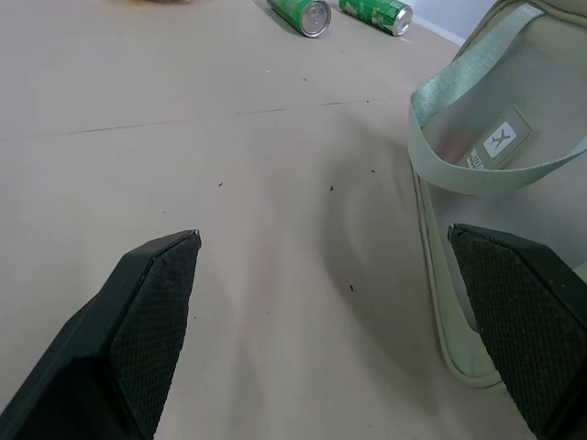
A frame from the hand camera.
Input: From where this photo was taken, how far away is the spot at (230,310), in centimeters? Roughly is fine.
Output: 18
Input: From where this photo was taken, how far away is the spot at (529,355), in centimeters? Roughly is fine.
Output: 7
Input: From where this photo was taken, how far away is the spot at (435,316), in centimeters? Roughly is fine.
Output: 21
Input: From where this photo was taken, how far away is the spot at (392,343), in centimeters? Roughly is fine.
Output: 19
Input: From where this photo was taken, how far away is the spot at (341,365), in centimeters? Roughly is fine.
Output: 18
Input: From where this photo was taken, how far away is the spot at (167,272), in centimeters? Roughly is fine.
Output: 8
